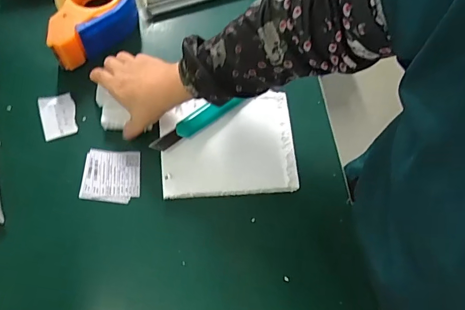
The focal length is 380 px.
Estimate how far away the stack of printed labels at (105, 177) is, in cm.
48.2
